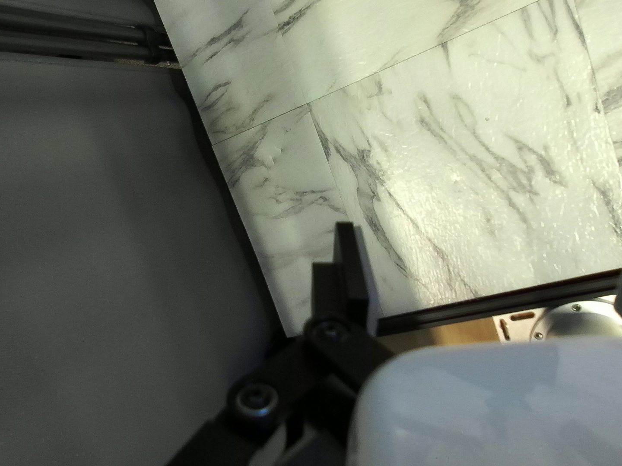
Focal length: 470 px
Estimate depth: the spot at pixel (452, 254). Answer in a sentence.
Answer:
Its depth is about 59.9cm.
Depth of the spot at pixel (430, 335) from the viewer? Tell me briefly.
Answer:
Roughly 62.8cm.
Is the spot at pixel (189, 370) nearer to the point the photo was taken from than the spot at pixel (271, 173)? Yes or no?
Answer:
yes
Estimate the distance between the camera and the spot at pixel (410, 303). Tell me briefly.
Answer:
Around 63.4cm.
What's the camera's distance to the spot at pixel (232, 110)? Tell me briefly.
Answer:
About 64.8cm from the camera.
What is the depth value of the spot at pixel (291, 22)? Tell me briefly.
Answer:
Estimated at 59.2cm.
